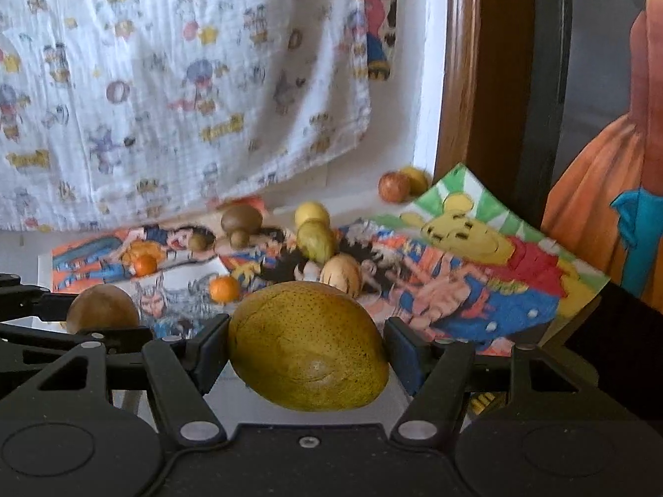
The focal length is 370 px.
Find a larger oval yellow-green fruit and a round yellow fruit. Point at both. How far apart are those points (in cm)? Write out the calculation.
Larger oval yellow-green fruit: at (303, 343), depth ≈ 11.1 cm
Round yellow fruit: at (306, 211), depth ≈ 56.3 cm
Offset in the image plane ≈ 6.9 cm
Depth offset = 56.3 - 11.1 = 45.2 cm
Total distance = √(offset in the image plane² + depth offset²) = √(6.9² + 45.2²) = 45.7 cm
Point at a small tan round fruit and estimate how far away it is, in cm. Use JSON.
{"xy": [102, 305], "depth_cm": 19.4}
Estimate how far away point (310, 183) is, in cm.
69.9
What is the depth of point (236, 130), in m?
0.553
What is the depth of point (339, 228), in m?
0.612
